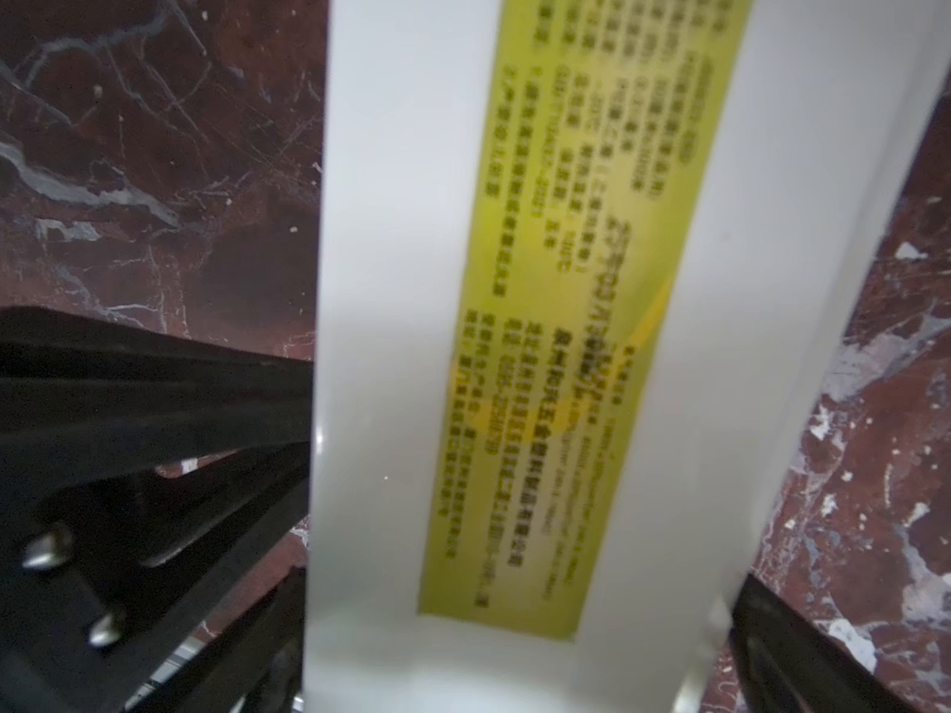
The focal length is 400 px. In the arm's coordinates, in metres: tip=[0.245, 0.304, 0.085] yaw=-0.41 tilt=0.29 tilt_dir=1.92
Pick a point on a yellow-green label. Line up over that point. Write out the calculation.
Yellow-green label: at (576, 304)
Spot straight below the gripper: (558, 436)
Offset right in the picture ≈ 0.011 m
Offset up in the picture ≈ 0.064 m
Picture right, in the arm's axes = (cos(yaw), sin(yaw)) = (cos(-0.41), sin(-0.41)) = (0.917, -0.399)
Picture up, in the arm's axes = (-sin(yaw), cos(yaw)) = (0.399, 0.917)
Move = offset right × picture right + offset up × picture up = 0.011 × (0.917, -0.399) + 0.064 × (0.399, 0.917) = (0.036, 0.054) m
Target = tip + move = (0.245, 0.304) + (0.036, 0.054) = (0.281, 0.358) m
Length of the move = √(0.036² + 0.054²) = 0.065 m
Lined up to begin with (within 0.02 m)? 0.065 ≥ 0.02, so no
